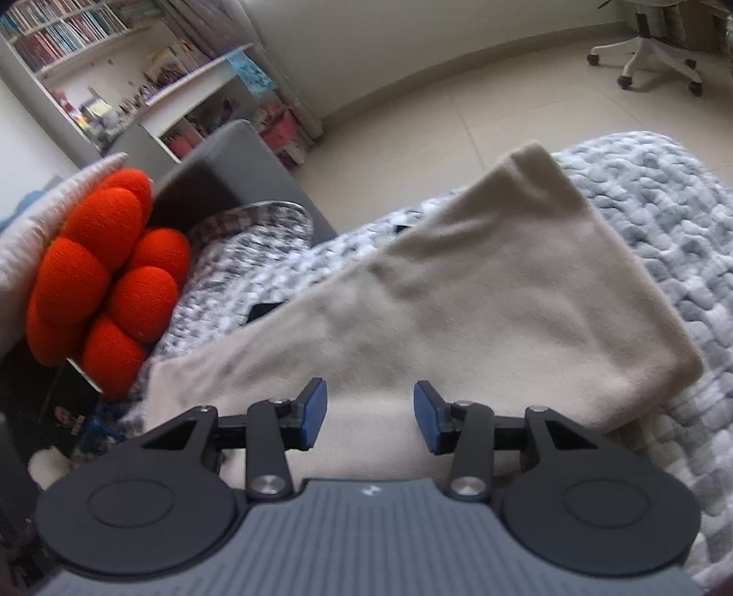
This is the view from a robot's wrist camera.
Tell me the distance between the camera and point <236, 67>. Answer in cm. Roughly is fine. Answer: About 118 cm.
From the camera, how far is point <467, 101> in cm? Roughly is fine. Answer: About 125 cm.
How far away does point <653, 326> sit from the point where this was shot in cm? Roughly is fine. Answer: About 11 cm.
i need the depth for point <177, 50>
Answer in cm. Roughly is fine. Answer: About 117 cm.
distance from camera to point <429, 350> in cm? Roughly is fine. Answer: About 18 cm.
How far into the scene is point <377, 78>, counting from the camera in cm? Roughly is fine. Answer: About 159 cm.
Give me the depth of point <480, 58>. Answer in cm. Roughly is fine. Answer: About 141 cm.
